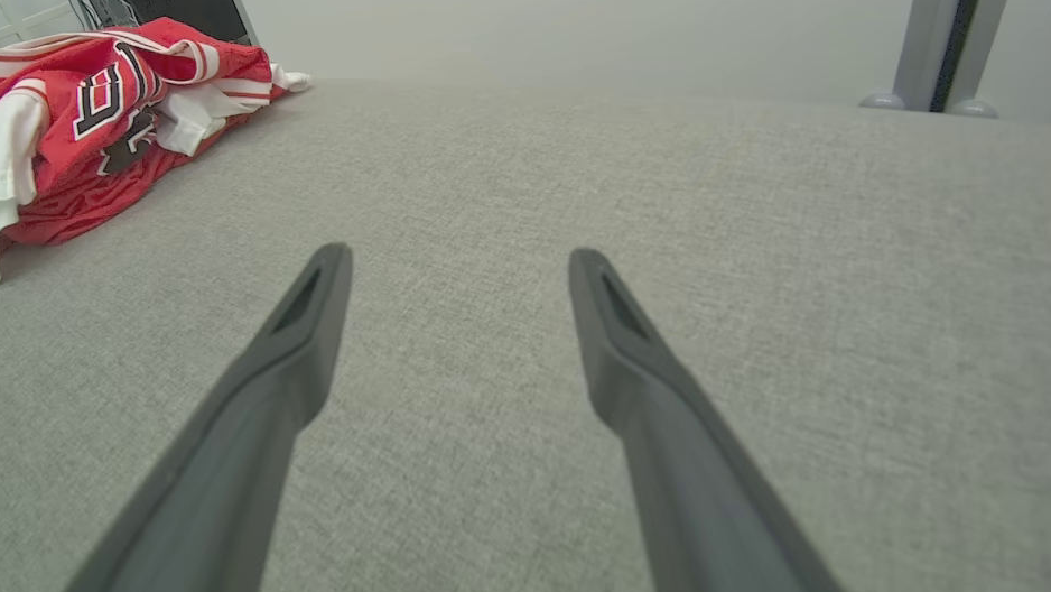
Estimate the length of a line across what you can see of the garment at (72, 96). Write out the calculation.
Actual size ≈ 12.4 cm
Opposite edges: (36, 41), (137, 197)
Size in the image = √((137 - 36)² + (197 - 41)²) = 186 px
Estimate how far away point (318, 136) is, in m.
0.384
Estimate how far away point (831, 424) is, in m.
0.143
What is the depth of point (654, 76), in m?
0.632
